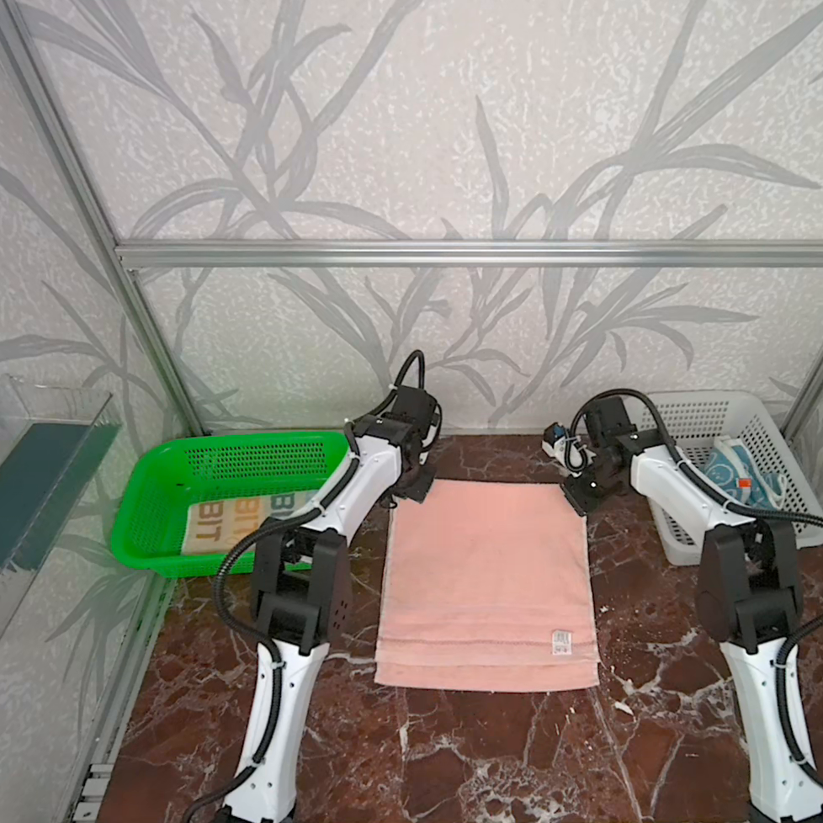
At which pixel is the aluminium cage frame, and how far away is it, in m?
(135, 258), 0.955 m
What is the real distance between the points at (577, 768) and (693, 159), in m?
0.87
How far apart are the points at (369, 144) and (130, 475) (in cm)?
65.6
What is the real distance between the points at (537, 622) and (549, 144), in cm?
69.9
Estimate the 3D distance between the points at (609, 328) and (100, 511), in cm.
90.0
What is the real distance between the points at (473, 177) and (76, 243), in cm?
58.4
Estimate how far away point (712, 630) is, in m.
0.67
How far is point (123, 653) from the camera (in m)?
1.00
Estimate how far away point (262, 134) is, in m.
0.85
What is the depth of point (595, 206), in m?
0.94
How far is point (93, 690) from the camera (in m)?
0.94
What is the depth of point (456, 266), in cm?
101.4
